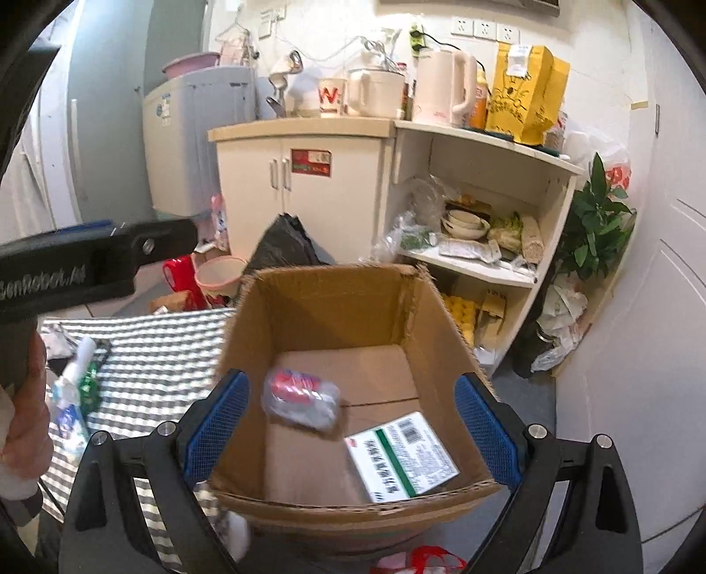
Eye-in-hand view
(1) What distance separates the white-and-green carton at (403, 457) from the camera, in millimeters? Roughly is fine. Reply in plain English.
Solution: Depth: 203 mm.
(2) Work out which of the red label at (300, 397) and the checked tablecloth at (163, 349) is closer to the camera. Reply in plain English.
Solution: Pretty sure it's the red label.
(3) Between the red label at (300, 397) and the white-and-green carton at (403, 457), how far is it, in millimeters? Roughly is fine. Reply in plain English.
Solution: Roughly 136 mm in a straight line.
